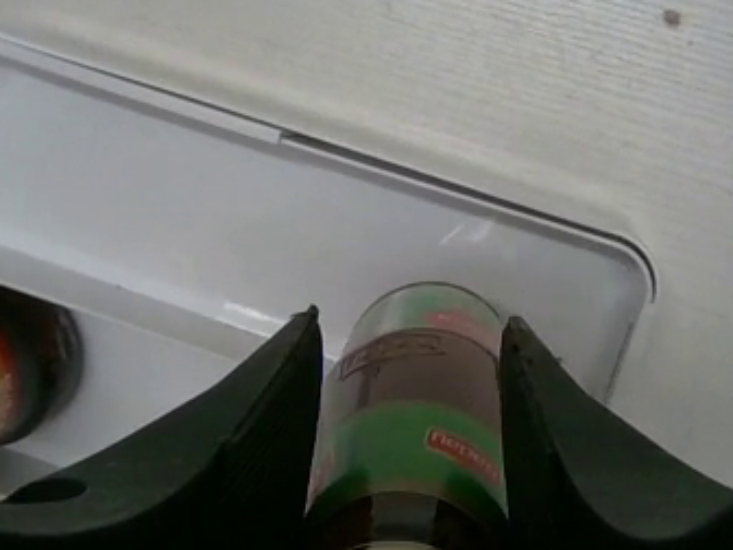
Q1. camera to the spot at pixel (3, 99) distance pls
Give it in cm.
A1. 34.1

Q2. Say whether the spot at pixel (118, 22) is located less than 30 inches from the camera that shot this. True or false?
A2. True

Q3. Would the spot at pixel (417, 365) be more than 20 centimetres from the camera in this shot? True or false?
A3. False

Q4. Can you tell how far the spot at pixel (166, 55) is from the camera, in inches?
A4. 13.1

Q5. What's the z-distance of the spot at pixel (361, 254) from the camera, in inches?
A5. 12.7

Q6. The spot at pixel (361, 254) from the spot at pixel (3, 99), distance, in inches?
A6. 6.0

